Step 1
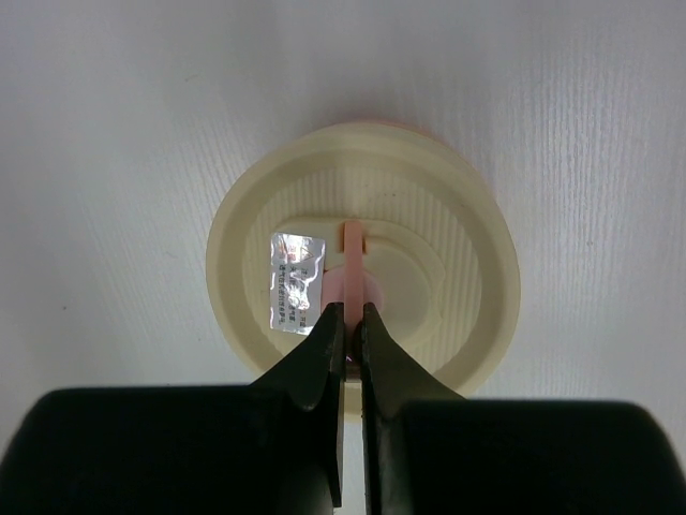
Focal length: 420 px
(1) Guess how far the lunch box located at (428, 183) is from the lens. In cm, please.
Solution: 14.2cm.
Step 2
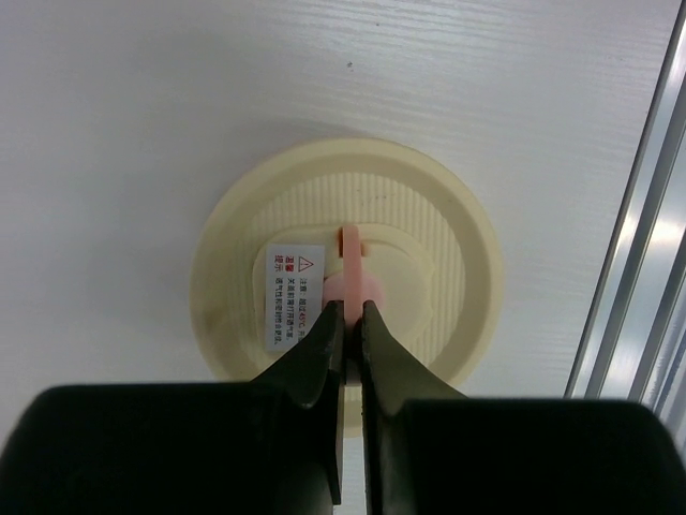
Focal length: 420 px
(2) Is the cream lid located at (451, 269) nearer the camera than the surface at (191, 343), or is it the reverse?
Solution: The cream lid located at (451, 269).
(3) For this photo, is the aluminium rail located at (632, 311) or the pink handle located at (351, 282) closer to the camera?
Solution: The pink handle.
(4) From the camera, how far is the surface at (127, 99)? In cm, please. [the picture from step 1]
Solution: 20.1cm.
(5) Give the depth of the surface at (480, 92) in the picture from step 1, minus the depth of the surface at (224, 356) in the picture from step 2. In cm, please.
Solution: 2.8cm.
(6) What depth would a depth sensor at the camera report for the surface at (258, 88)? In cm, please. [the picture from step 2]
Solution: 18.5cm.
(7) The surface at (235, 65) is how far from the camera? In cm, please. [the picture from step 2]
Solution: 18.1cm.
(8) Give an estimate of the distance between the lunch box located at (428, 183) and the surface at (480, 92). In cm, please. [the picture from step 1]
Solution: 6.7cm.
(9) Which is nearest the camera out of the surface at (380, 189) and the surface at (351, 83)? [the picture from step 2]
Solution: The surface at (380, 189).
